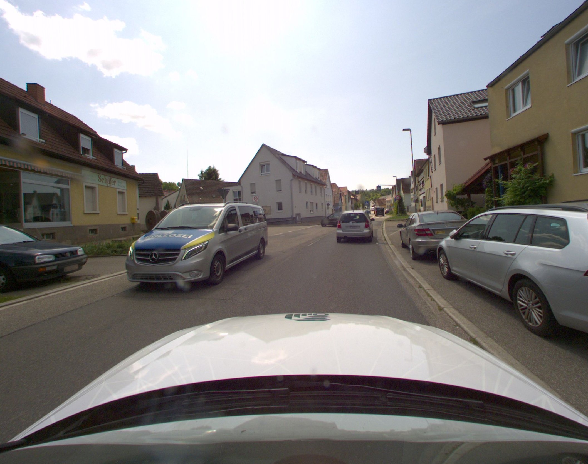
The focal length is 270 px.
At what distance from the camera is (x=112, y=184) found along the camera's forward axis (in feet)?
63.6

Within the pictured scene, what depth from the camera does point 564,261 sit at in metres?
2.62

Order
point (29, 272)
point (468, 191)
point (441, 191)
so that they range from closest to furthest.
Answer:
point (29, 272) < point (468, 191) < point (441, 191)

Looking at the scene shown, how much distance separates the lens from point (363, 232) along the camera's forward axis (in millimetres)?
12858

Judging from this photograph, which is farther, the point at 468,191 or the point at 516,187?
the point at 468,191

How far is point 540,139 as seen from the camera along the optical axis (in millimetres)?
8679

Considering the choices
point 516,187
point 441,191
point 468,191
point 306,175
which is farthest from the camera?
point 306,175

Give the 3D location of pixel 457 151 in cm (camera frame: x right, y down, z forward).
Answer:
(1065, -521, 1684)

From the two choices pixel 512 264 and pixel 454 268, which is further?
pixel 454 268

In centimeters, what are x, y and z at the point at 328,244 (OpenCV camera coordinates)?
(171, 57, 1325)

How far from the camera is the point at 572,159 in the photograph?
786 centimetres

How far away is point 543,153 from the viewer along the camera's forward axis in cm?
887

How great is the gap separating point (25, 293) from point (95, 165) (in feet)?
46.2

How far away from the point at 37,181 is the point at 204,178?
6213cm

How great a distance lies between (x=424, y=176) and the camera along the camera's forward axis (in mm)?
41078

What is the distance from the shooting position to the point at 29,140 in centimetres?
1267

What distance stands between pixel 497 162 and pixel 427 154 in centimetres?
1543

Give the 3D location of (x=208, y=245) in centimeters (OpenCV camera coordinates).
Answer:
(-191, 29, 617)

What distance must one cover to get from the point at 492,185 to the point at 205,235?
42.6 ft

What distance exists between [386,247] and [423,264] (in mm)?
3910

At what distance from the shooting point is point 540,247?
2978mm

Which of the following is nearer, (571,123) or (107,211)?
(571,123)

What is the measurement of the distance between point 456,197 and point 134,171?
24.7m
